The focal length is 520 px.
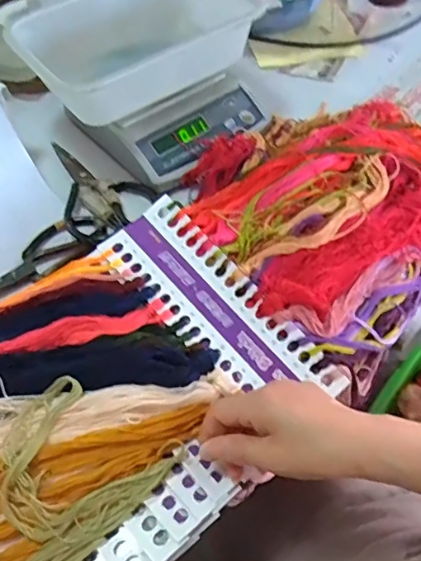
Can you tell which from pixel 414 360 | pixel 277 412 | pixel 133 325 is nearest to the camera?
pixel 277 412

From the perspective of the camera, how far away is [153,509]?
0.391 meters

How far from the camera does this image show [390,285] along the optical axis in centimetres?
51.4

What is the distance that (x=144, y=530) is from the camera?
0.384 m

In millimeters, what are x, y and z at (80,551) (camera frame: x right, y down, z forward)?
(-96, 199, 376)

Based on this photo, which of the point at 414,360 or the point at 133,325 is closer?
the point at 133,325

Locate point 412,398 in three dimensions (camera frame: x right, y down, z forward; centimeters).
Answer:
(37.2, 21.9, 97.0)

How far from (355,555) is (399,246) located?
0.289 metres

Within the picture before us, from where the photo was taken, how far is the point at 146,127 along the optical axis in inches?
24.94

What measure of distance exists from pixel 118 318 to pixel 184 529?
0.175 metres

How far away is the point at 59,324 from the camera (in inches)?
17.59

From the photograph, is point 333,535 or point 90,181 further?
point 90,181

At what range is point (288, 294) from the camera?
0.466 meters

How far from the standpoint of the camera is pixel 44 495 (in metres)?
0.375

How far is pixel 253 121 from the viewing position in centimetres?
66.7

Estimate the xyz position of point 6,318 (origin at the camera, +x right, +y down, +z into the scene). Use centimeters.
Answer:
(-18.7, 3.4, 46.8)

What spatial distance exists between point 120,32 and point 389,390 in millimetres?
811

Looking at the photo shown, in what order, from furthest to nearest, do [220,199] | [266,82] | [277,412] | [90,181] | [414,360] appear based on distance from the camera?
[414,360], [266,82], [90,181], [220,199], [277,412]

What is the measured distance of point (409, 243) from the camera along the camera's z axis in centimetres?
52.8

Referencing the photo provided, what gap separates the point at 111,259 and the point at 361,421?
25.5 cm

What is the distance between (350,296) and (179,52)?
338 millimetres

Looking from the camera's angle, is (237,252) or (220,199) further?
(220,199)

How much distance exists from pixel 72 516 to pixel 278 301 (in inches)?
9.49
